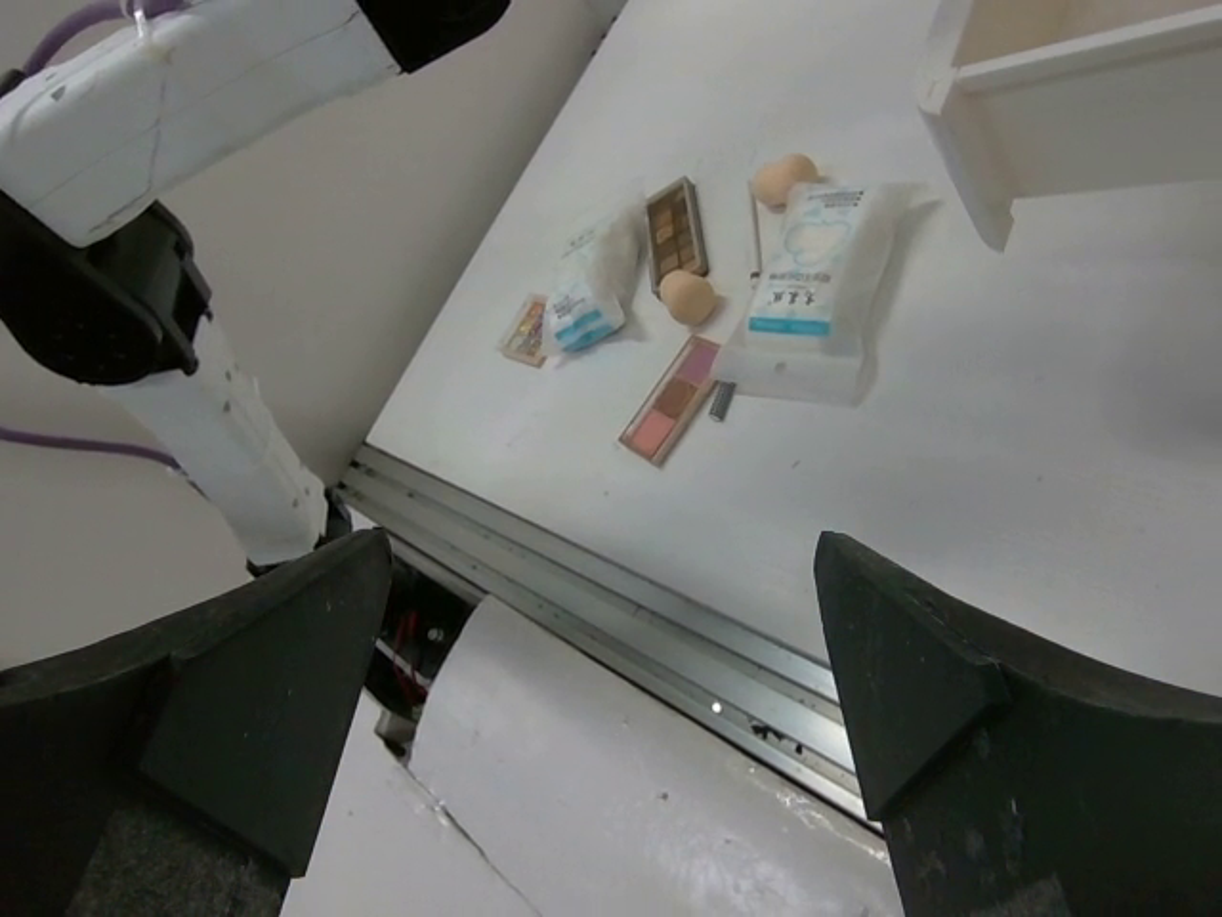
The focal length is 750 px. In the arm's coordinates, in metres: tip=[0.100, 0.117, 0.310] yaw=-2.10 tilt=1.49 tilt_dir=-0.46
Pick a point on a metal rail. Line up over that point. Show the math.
Metal rail: at (631, 612)
Spot straight below the gripper: (1003, 781)
Offset right in the picture ≈ -0.218 m
Offset up in the picture ≈ 0.135 m
Picture right, in the arm's axes = (cos(yaw), sin(yaw)) = (cos(-2.10), sin(-2.10)) = (-0.505, -0.863)
Picture up, in the arm's axes = (-sin(yaw), cos(yaw)) = (0.863, -0.505)
Move = offset right × picture right + offset up × picture up = -0.218 × (-0.505, -0.863) + 0.135 × (0.863, -0.505) = (0.227, 0.120) m
Target = tip + move = (0.100, 0.117) + (0.227, 0.120) = (0.327, 0.237) m
Distance to move = √(0.227² + 0.120²) = 0.257 m
Lined up before the move (within 0.02 m)? 0.257 ≥ 0.02, so no
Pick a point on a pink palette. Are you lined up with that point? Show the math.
Pink palette: at (671, 398)
Spot straight below the gripper: (1003, 781)
Offset right in the picture ≈ -0.170 m
Offset up in the picture ≈ 0.297 m
Picture right, in the arm's axes = (cos(yaw), sin(yaw)) = (cos(-2.10), sin(-2.10)) = (-0.505, -0.863)
Picture up, in the arm's axes = (-sin(yaw), cos(yaw)) = (0.863, -0.505)
Move = offset right × picture right + offset up × picture up = -0.170 × (-0.505, -0.863) + 0.297 × (0.863, -0.505) = (0.342, -0.003) m
Target = tip + move = (0.100, 0.117) + (0.342, -0.003) = (0.442, 0.114) m
Distance to move = √(0.342² + (-0.003)²) = 0.342 m
Lined up (within 0.02 m)? 0.342 ≥ 0.02, so no
